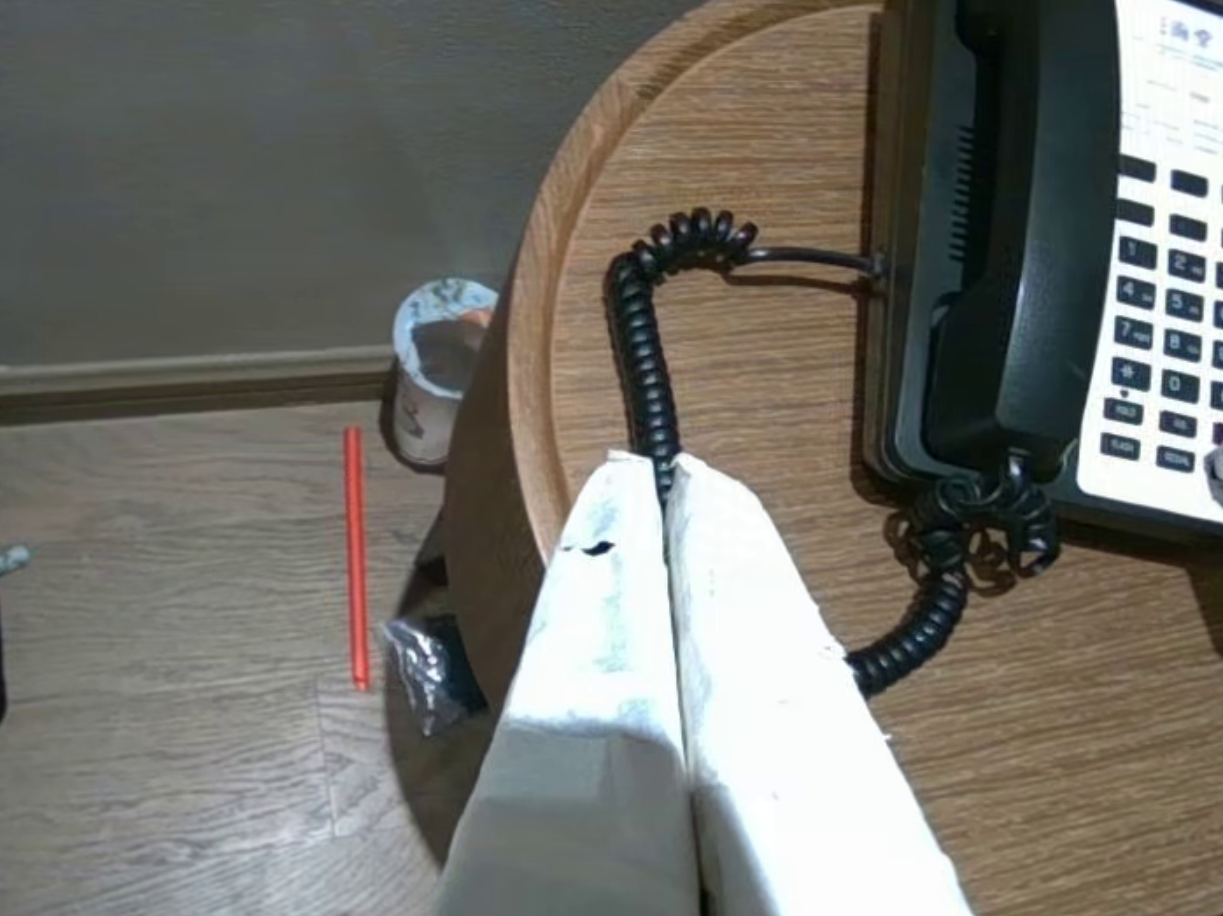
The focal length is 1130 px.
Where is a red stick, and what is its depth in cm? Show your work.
Location: (351, 445)
Endpoints: (352, 426), (360, 689)
Size in pixels = sqrt((360 - 352)^2 + (689 - 426)^2) = 263 px
Actual size ≈ 23.8 cm
Distance = focal length * actual size / size in pixels = 1130 * 23.8 / 263 = 102.3 cm
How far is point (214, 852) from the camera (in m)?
0.890
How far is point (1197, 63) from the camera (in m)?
0.421
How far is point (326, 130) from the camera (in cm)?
65.8
